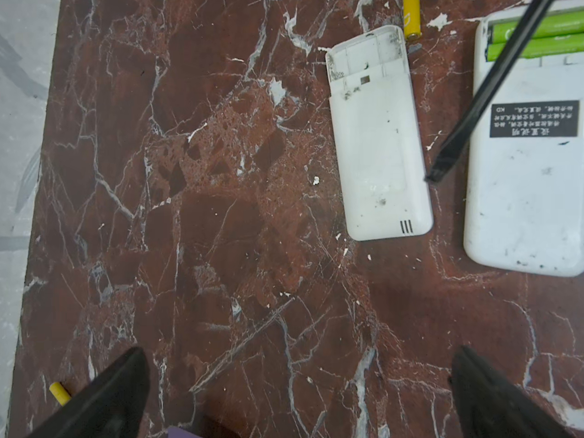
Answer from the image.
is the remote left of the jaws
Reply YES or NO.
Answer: NO
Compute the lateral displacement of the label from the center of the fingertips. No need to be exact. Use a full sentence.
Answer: The off-center distance of the label from the gripper centerline is 12 cm right.
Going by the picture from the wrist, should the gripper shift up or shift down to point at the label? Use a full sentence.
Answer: For the fingers to point right at the label, the wrist-cam view says move up.
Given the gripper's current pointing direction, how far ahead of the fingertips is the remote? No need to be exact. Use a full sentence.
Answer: The gripper's remaining advance to be level with the remote is 8 cm.
